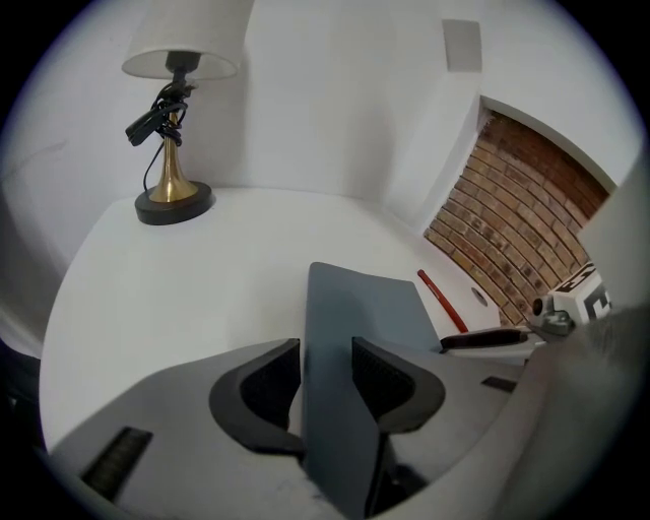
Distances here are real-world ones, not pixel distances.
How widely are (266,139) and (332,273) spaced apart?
12.88 inches

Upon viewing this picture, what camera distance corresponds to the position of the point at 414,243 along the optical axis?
40.5 centimetres

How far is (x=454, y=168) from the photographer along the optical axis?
0.521m

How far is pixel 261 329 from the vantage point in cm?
11.4

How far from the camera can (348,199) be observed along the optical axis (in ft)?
1.642

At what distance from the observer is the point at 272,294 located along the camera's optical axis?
14.4cm

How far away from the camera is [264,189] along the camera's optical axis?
13.35 inches

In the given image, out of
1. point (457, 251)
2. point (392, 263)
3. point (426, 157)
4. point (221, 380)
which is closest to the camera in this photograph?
point (221, 380)

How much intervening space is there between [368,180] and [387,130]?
0.190m

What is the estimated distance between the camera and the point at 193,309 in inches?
4.04

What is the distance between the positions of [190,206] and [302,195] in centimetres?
26.3

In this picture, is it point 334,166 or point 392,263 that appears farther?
point 334,166

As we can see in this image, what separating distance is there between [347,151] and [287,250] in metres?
0.385

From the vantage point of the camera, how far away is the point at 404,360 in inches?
2.56

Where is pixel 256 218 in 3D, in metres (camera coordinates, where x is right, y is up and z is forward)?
(-0.116, 0.067, 0.234)

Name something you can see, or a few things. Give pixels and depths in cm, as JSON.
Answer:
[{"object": "notebook", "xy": [361, 304], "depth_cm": 15.2}]

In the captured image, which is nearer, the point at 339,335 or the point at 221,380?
the point at 221,380

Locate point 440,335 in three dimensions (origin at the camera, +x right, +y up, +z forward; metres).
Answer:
(0.152, -0.103, 0.167)
